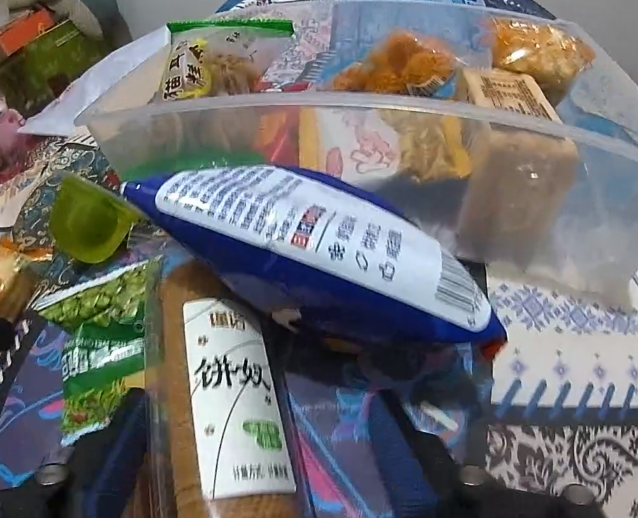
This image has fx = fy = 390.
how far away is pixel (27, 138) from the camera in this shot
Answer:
75.1 cm.
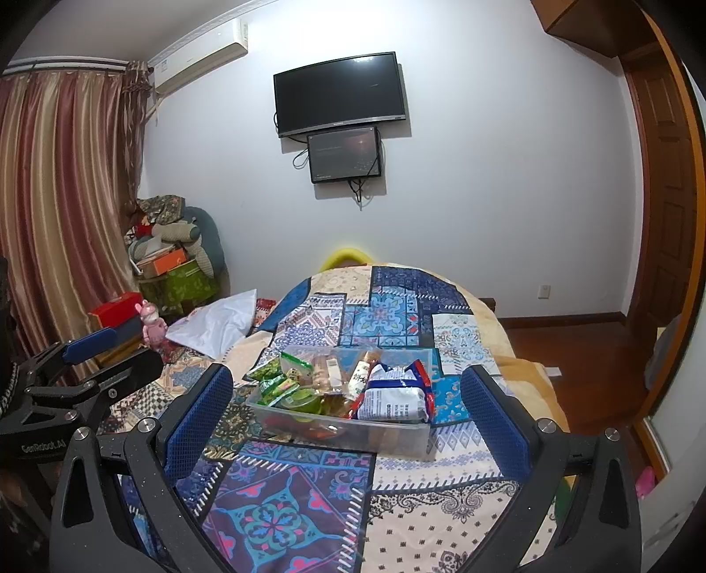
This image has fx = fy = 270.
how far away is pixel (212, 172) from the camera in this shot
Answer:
159.0 cm.
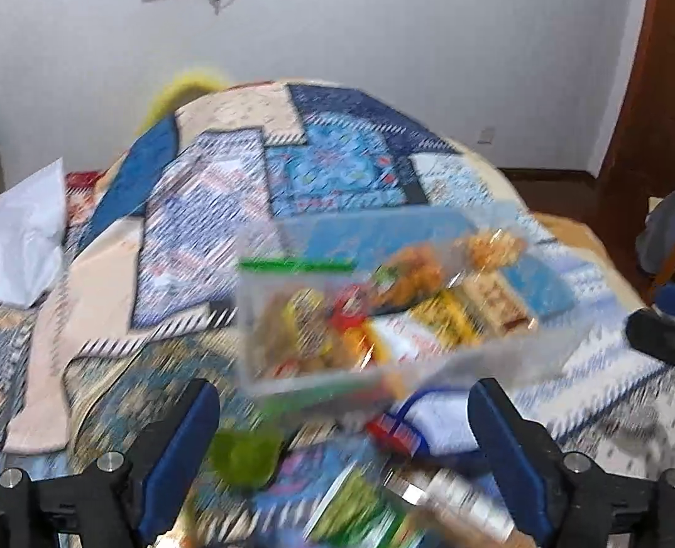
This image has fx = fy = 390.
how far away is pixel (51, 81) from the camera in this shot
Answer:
99.6 cm.
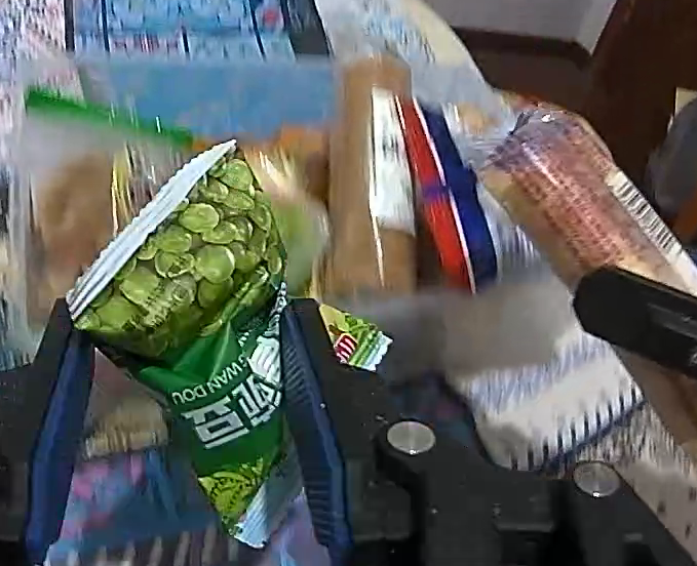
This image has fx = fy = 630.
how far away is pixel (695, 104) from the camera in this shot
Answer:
158.0 cm.
